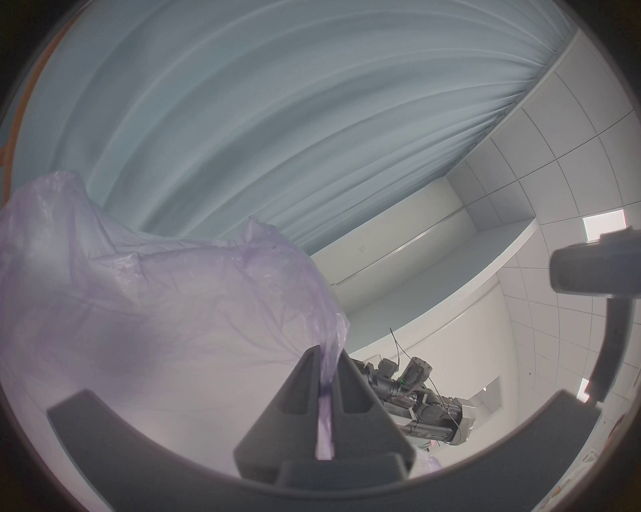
camera-nearest of the surface at (183, 210) and the surface at (429, 339):
The surface at (183, 210).
farther of the surface at (302, 137) and the surface at (342, 168):
The surface at (342, 168).
the surface at (357, 280) depth:
229.7 centimeters.
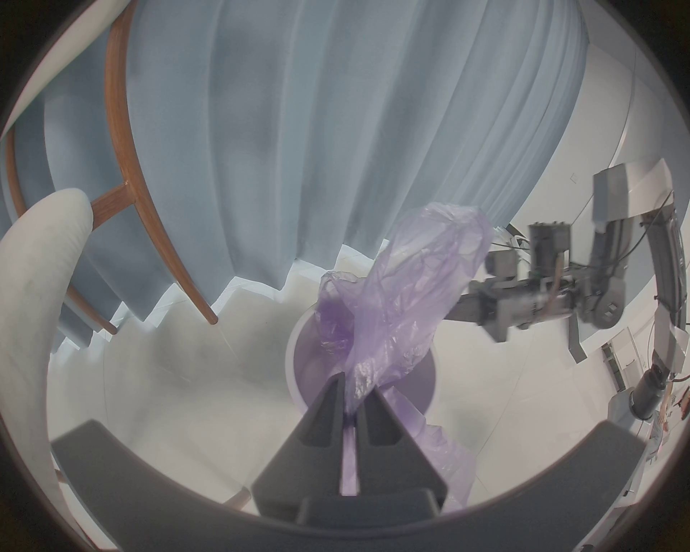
camera-nearest of the surface at (209, 401) and the surface at (436, 181):
The surface at (209, 401).
farther of the surface at (290, 355) and the surface at (472, 326):
The surface at (472, 326).
the surface at (289, 128) depth:
23.8 centimeters.
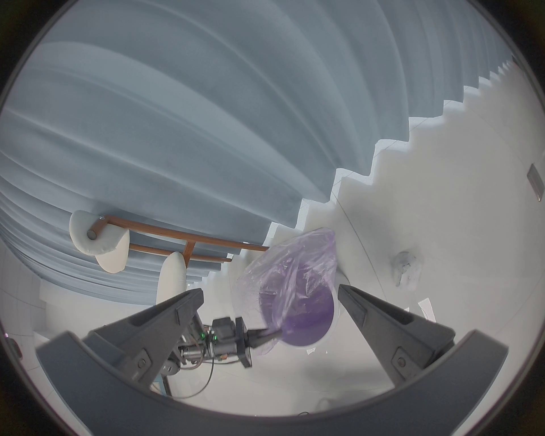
camera-nearest of the surface at (362, 286) and the surface at (233, 148):
The surface at (233, 148).
farther of the surface at (190, 102) and the surface at (267, 174):
The surface at (267, 174).
the surface at (299, 104) depth:
29.6 centimeters.
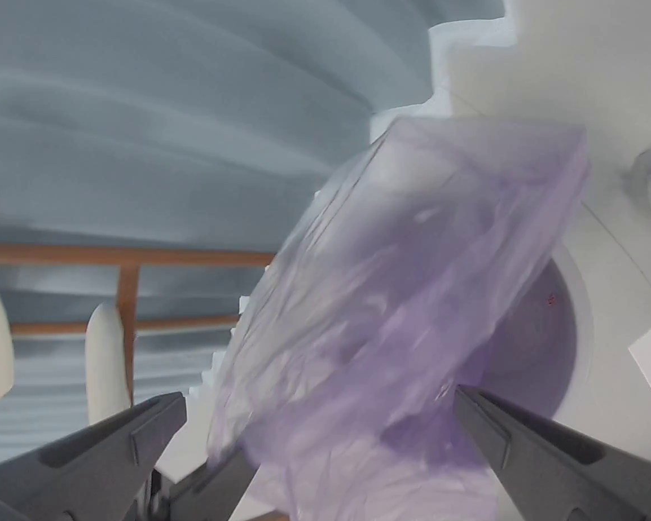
farther of the surface at (79, 161) and the surface at (425, 38):
The surface at (425, 38).
the surface at (96, 350) depth:
28.3 centimeters.
